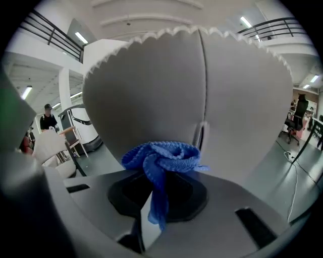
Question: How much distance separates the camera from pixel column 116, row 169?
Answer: 91.9 cm.

